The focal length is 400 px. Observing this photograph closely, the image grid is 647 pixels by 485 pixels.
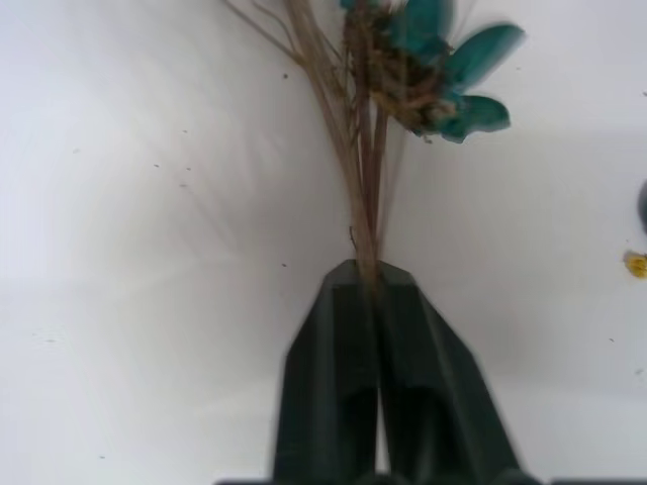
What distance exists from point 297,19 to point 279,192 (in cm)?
4.3

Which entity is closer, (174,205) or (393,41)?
(393,41)

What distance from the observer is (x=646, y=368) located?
4.52 inches

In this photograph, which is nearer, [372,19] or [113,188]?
[372,19]

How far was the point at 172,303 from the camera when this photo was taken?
0.368 feet

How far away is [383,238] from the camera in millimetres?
101

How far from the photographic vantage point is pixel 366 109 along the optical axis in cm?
9.2

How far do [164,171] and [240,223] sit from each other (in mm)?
26

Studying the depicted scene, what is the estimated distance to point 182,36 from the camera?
10.9 cm

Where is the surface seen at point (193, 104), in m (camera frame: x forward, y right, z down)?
(0.111, -0.036, -0.039)

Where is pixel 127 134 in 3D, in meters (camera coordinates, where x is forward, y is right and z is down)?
(0.111, -0.055, -0.031)

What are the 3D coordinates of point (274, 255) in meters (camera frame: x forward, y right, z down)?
(0.110, -0.014, 0.003)

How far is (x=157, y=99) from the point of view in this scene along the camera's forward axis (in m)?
0.111

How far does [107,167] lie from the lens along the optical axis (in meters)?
0.112

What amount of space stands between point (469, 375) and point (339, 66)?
72 millimetres

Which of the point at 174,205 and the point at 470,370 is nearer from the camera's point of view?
the point at 470,370

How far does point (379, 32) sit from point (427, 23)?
0.011 metres

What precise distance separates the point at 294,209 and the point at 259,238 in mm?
13

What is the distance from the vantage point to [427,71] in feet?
0.287

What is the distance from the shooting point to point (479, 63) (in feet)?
0.312

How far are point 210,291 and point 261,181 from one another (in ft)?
0.111
